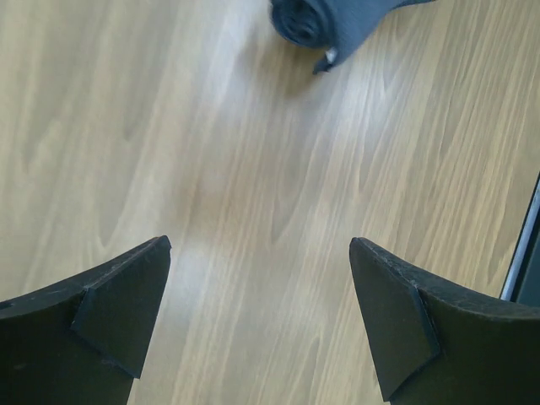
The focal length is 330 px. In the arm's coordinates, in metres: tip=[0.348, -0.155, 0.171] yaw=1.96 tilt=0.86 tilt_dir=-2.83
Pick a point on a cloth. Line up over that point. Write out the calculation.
Cloth: pixel (338, 25)
Going straight down, the gripper lands at: (252, 219)
Error right in the image ≈ 0.056 m
Error up in the image ≈ 0.132 m
Image right, in the arm's axes = (cos(yaw), sin(yaw)) = (cos(1.96), sin(1.96)) = (-0.379, 0.925)
Image up, in the arm's axes = (-sin(yaw), cos(yaw)) = (-0.925, -0.379)
Move = error right * image right + error up * image up = 0.056 * (-0.379, 0.925) + 0.132 * (-0.925, -0.379) = (-0.143, 0.002) m
Target = tip + move = (0.348, -0.155) + (-0.143, 0.002) = (0.205, -0.153) m
Distance to move = sqrt((-0.143)^2 + 0.002^2) = 0.143 m
Lined up before the move (within 0.02 m)? 0.143 >= 0.02, so no
